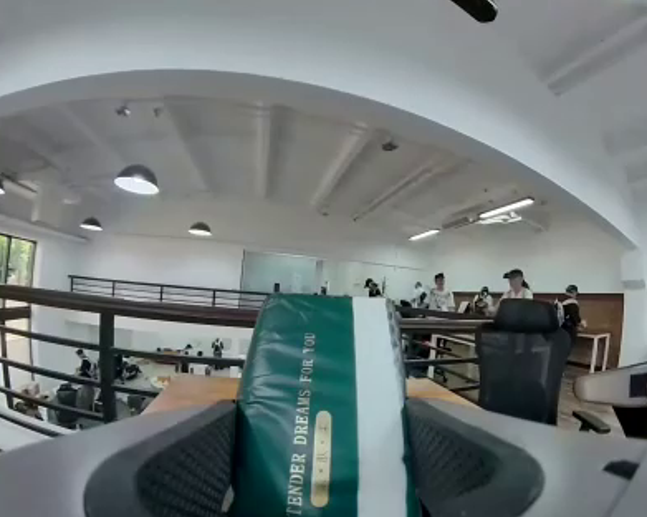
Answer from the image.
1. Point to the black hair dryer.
I don't see the black hair dryer anywhere in the frame.
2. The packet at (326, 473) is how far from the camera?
6 cm
